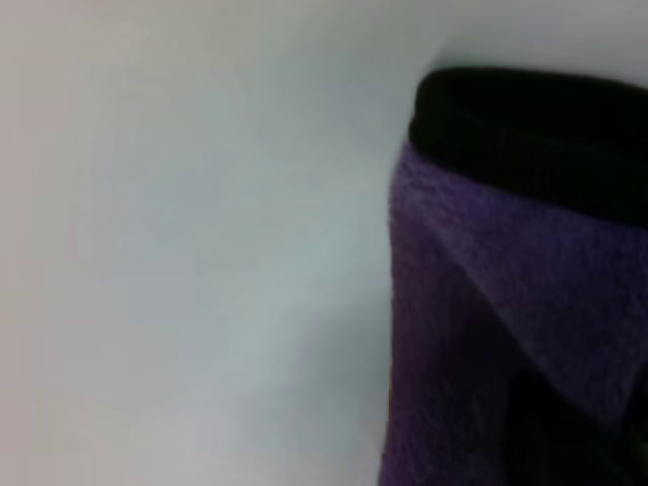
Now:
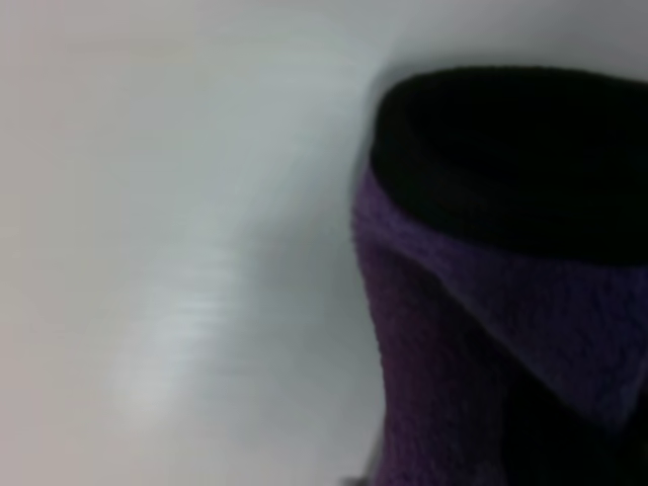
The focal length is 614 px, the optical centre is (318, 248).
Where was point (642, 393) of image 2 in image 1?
on the gripper
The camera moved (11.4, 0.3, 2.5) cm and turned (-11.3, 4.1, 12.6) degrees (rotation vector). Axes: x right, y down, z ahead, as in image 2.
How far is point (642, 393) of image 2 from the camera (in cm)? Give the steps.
Match in image 1: it moves with the camera, so can't triangulate
Depth ~ 11.3 cm
